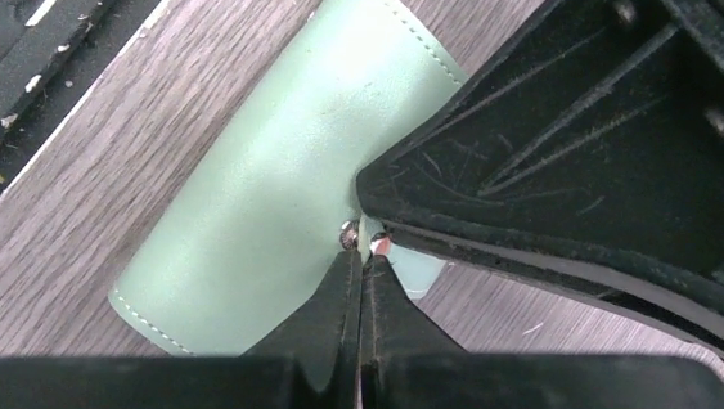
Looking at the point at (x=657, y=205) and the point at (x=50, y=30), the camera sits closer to the point at (x=657, y=205).
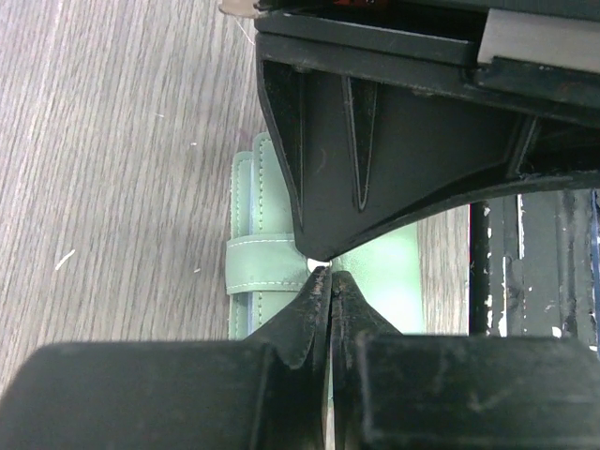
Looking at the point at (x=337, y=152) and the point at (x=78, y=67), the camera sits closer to the point at (x=337, y=152).
